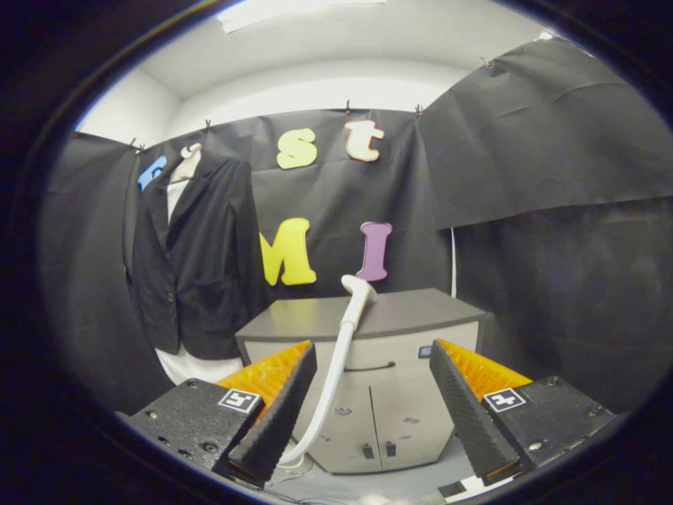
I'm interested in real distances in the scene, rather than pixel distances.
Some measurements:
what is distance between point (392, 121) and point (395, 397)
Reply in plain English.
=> 1358 millimeters
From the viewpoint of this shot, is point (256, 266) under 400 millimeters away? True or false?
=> False.
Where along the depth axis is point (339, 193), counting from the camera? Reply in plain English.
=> Point (339, 193) sits about 990 millimeters away.
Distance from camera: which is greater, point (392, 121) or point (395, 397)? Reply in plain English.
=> Point (392, 121) is the more distant one.
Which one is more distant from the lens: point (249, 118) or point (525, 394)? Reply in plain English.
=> Point (249, 118) lies farther out.
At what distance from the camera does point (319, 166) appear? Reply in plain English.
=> The depth is 1020 millimeters.
